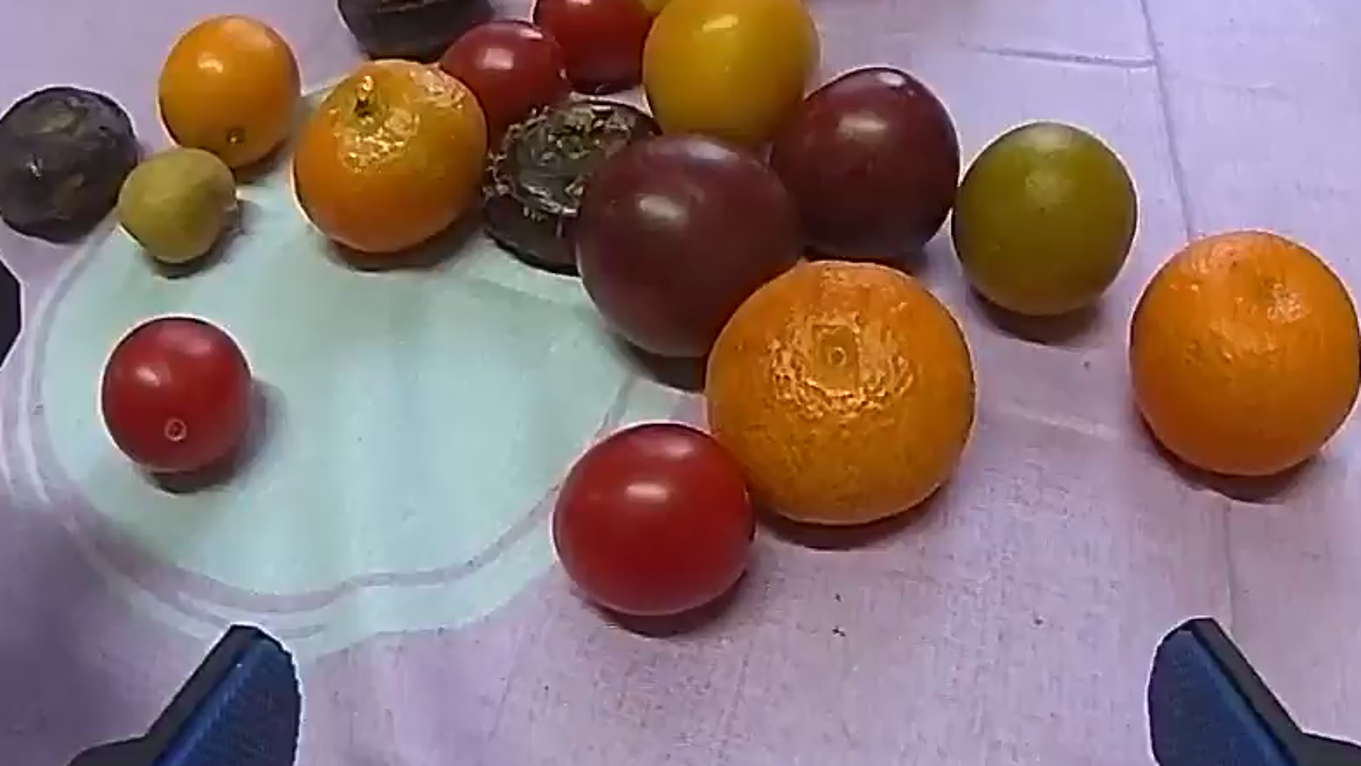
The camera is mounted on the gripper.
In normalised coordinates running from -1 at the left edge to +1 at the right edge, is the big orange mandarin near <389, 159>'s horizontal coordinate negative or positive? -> negative
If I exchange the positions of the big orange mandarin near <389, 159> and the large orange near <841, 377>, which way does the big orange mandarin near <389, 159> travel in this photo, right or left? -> right
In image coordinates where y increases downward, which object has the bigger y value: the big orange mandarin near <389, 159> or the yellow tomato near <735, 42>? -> the big orange mandarin
